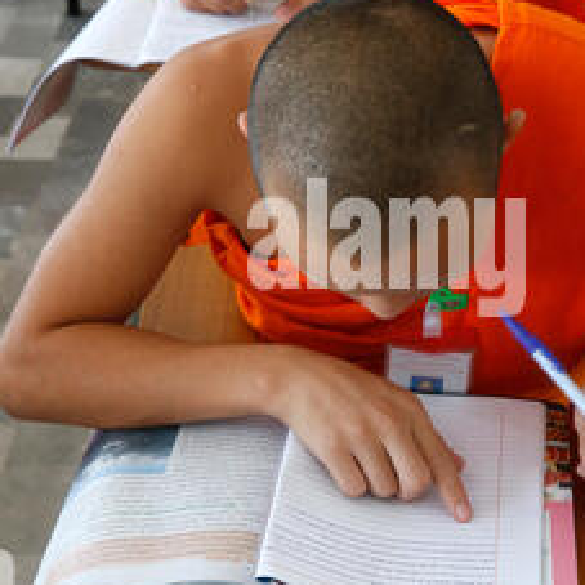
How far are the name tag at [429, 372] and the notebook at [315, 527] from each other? The estimated distance from the notebook at [315, 527] to the name tag at [429, 372] is 0.25 m.
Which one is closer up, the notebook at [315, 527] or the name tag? For the notebook at [315, 527] versus the name tag, closer to the camera is the notebook.
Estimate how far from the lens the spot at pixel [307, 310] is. In camera coordinates, the spot at pixel [307, 310] has a depth of 1.63 m.
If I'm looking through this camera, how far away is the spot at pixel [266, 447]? Measured from the camera, the spot at pixel [266, 447] is 1.49 m away.
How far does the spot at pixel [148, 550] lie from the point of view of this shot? From the viewpoint of this photo, the spot at pixel [148, 550] is 1.39 m away.
